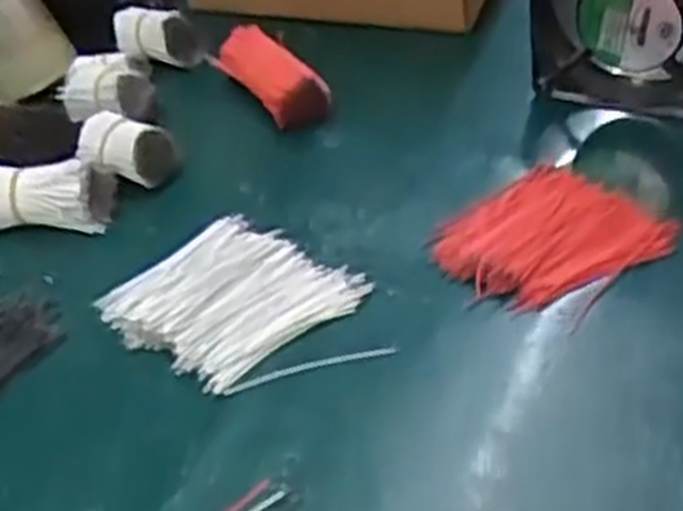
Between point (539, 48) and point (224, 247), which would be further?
point (539, 48)

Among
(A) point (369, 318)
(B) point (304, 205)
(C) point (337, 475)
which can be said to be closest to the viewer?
(C) point (337, 475)

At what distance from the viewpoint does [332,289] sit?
0.513m

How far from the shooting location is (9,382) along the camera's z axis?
1.628 feet

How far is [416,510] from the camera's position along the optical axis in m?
0.408

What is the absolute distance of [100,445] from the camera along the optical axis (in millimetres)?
463

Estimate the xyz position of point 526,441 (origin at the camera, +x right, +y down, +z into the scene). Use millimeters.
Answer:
(78, 78, 423)

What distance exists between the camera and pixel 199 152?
0.613 metres

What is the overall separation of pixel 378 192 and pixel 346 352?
0.416 ft

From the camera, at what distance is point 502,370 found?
46.0cm

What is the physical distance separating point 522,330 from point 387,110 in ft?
0.686

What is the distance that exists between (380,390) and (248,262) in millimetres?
107

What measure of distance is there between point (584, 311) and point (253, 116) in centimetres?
25.9

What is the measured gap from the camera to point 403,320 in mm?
499

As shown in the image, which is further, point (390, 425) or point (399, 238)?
point (399, 238)

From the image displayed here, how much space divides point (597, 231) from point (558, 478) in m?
0.153

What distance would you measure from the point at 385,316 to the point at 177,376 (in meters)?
0.102

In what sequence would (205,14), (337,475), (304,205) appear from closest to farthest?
(337,475) → (304,205) → (205,14)

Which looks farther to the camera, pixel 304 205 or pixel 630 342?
pixel 304 205

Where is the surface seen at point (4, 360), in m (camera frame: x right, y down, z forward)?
(-0.159, 0.050, 0.506)

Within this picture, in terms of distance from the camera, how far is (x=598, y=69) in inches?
23.86

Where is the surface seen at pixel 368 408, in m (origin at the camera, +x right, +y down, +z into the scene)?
(0.013, 0.069, 0.459)

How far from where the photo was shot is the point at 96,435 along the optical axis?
467 mm
